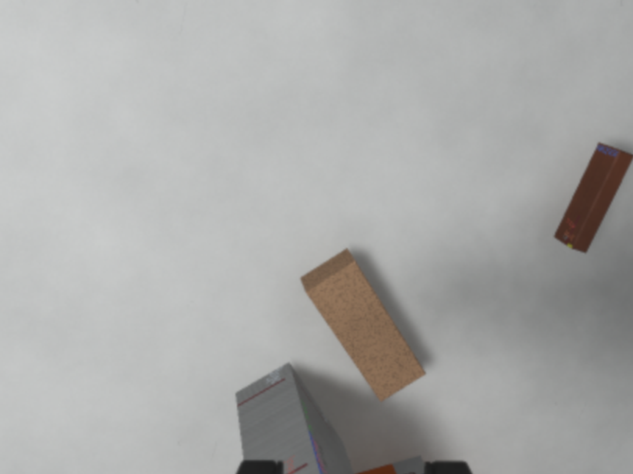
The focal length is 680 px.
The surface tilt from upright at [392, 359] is 90°.
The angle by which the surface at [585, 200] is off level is 89°.
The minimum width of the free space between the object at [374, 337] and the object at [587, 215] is 0.100 m.
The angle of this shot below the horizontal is 69°.
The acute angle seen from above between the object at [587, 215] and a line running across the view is 71°.
